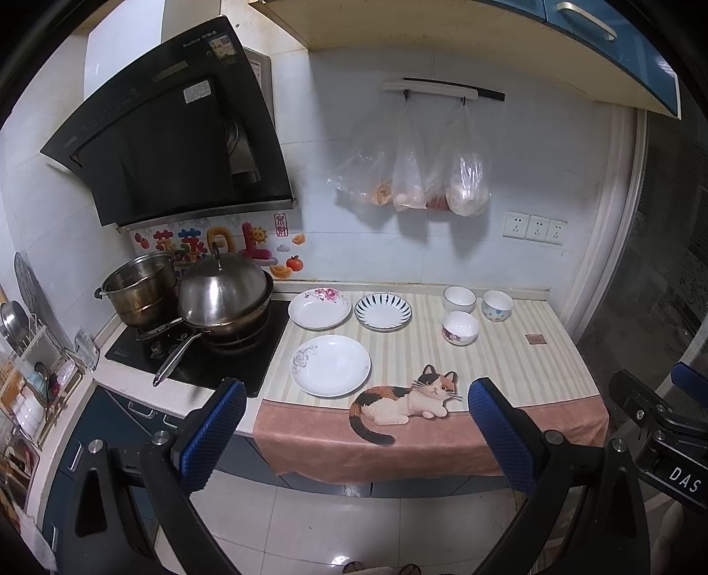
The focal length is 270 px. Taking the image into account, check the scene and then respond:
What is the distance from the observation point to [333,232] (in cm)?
83.2

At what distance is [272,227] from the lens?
0.83 metres

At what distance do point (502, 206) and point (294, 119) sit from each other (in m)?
0.66

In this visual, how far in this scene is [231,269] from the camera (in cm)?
65.5

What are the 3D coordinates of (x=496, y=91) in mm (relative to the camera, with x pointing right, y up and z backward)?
(380, 564, -495)

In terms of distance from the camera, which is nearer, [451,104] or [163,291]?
[451,104]

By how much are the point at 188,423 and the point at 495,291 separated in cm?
93.4

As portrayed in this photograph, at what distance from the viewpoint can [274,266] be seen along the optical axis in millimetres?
925

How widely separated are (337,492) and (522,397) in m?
0.81

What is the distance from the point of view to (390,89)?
53.2 centimetres

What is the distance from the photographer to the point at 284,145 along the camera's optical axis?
665 mm

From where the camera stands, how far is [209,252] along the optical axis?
911 millimetres

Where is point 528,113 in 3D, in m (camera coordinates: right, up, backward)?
(0.490, 0.529, -0.516)

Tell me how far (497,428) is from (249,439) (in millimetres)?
666

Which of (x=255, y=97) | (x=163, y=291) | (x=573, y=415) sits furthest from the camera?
(x=163, y=291)

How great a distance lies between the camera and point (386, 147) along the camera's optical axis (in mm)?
593

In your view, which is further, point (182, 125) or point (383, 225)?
point (383, 225)

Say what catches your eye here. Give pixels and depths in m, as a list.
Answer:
- rose-printed plate [320, 308]: 0.885 m
- plain white round ceramic plate [330, 365]: 0.693 m
- blue-rayed plate [383, 311]: 0.867 m
- striped cloth [509, 358]: 0.675 m
